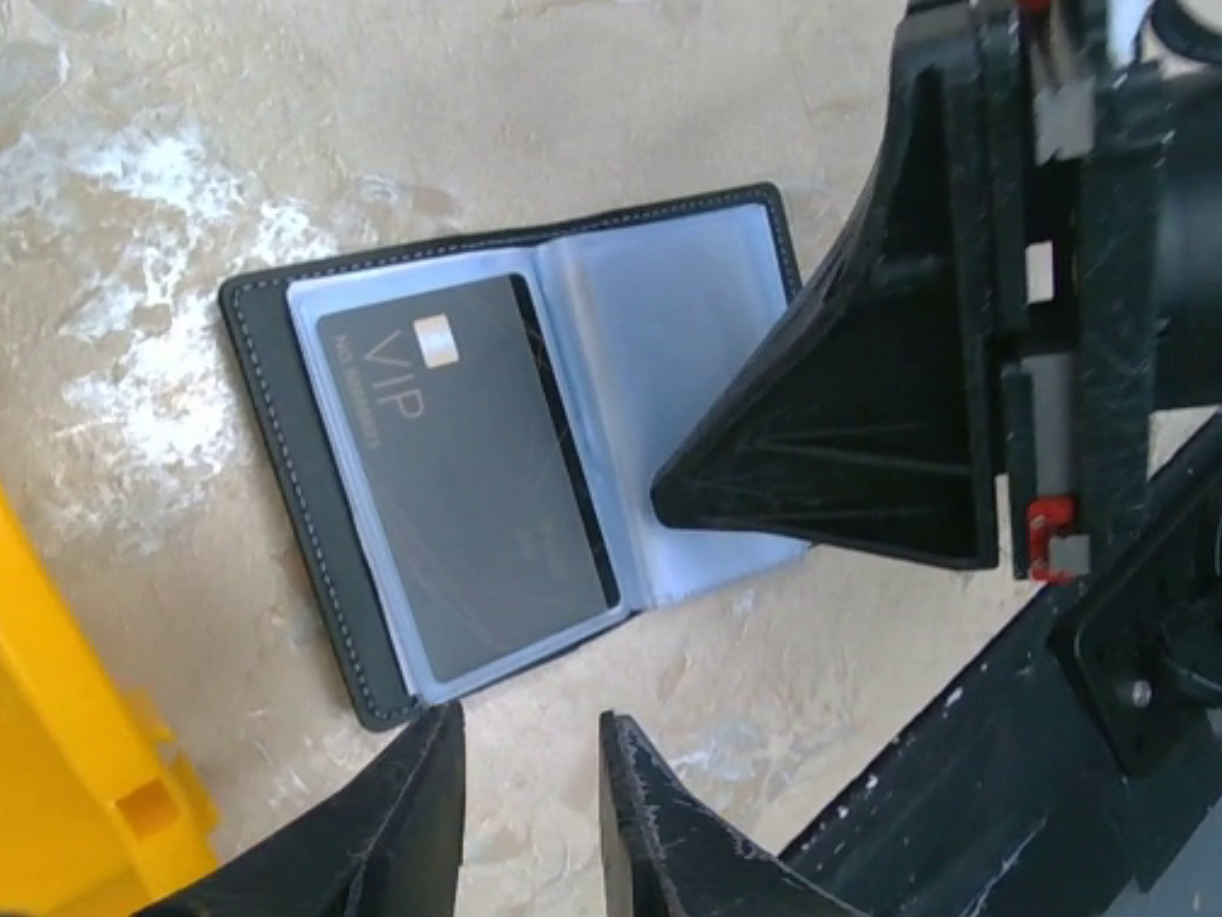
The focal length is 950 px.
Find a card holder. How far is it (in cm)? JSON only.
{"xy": [415, 374], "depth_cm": 21.5}
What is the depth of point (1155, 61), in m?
0.125
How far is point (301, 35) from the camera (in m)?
0.212
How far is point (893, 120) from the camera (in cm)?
14.5
